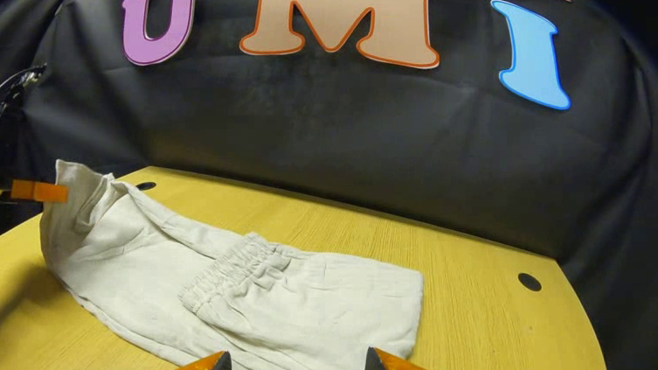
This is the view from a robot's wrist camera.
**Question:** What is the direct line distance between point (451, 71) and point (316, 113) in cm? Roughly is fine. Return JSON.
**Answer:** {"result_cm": 27}

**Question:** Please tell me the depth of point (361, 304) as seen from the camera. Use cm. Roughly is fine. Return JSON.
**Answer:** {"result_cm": 27}

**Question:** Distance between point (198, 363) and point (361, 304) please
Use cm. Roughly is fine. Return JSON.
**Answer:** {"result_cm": 20}

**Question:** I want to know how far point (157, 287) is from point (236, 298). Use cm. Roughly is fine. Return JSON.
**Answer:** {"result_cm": 11}

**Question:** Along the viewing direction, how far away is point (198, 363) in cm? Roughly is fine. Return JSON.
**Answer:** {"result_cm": 10}

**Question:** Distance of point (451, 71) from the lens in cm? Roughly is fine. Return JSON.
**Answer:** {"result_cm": 42}

